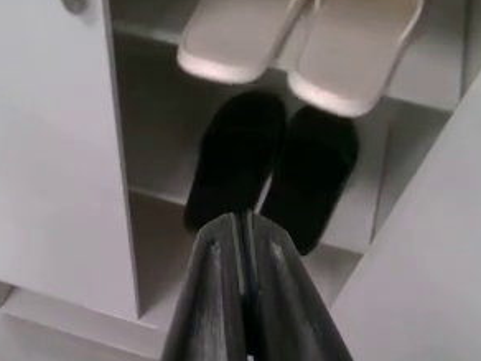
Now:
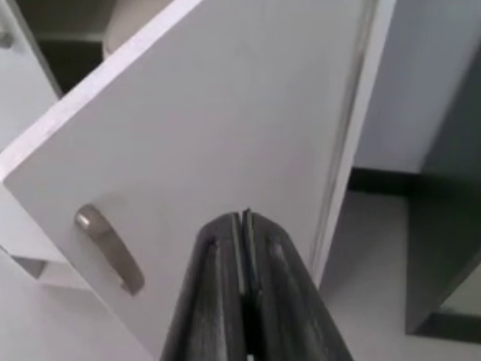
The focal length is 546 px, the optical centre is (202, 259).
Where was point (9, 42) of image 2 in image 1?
[81, 7]
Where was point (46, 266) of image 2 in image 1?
[16, 292]
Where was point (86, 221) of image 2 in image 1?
moved
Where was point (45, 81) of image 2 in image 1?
[105, 68]
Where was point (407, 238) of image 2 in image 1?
hidden
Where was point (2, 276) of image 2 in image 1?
out of view
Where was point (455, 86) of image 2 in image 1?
out of view
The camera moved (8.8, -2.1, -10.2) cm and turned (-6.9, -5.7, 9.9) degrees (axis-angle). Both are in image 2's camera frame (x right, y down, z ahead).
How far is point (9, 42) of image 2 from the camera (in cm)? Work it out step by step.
Match in image 1: (81, 7)
Lens distortion: small
Without the rotation = (81, 7) rotated by (6.9, 5.7, -9.9) degrees = (82, -49)
Parallax in y = -49 − 42 = -91 px
Pixels from centre = -49 − 259 = -308 px
Depth = (focal length × move down − pixels from centre × move ahead) / parallax = (546 × (-2.1) − (-308) × (-10.2)) / (-91) = (-1146.6 − 3141.6) / (-91) = -4288.2 / (-91) = 47.1 cm
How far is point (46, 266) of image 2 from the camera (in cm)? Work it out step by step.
Match in image 1: (16, 292)
Lens distortion: small
Without the rotation = (16, 292) rotated by (6.9, 5.7, -9.9) degrees = (78, 252)
Parallax in x = 78 − 46 = 32 px
Pixels from centre = 78 − 202 = -124 px
Depth = (focal length × move right − pixels from centre × move ahead) / parallax = (546 × 8.8 − (-124) × (-10.2)) / 32 = (4804.8 − 1264.8) / 32 = 3540 / 32 = 110.6 cm
